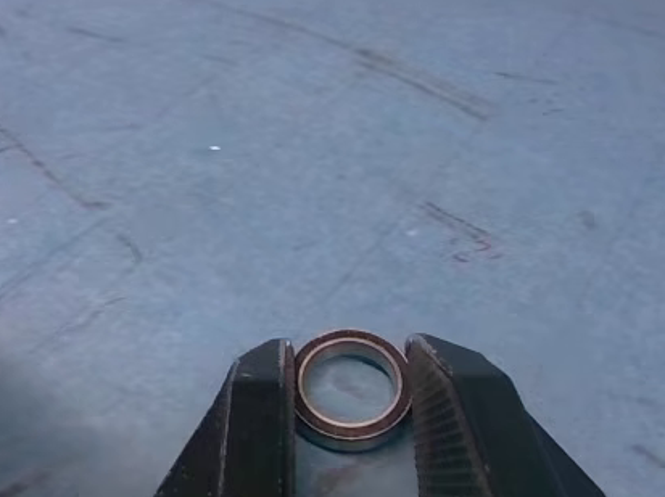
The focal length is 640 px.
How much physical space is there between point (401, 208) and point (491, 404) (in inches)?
2.69

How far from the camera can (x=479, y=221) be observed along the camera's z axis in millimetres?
138

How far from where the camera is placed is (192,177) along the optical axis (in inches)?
5.71

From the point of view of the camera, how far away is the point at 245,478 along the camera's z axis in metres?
0.07

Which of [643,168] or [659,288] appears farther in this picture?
[643,168]

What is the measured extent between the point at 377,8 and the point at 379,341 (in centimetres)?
13.4

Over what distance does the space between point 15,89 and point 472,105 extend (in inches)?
4.86

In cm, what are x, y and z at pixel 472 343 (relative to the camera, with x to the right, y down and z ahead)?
(2.5, 1.7, 11.4)

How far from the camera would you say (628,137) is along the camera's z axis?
16.1 cm

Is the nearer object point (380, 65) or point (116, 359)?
point (116, 359)

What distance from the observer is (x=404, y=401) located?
101 mm

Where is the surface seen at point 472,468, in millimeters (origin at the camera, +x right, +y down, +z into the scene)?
(15, 24, 70)

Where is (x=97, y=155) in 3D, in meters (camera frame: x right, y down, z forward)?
(-0.057, -0.023, 0.150)

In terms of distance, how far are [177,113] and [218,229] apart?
4.6cm

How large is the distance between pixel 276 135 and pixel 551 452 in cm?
10.7

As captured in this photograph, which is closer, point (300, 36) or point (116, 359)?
point (116, 359)

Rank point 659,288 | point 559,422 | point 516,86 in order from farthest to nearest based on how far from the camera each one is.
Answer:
1. point 516,86
2. point 659,288
3. point 559,422

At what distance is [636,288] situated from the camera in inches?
4.96

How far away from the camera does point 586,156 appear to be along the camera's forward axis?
0.509ft

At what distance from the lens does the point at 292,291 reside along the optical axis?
0.12 m

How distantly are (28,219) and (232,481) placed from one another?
93 millimetres

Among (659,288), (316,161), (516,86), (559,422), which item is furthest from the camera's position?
(516,86)

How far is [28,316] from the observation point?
0.12m
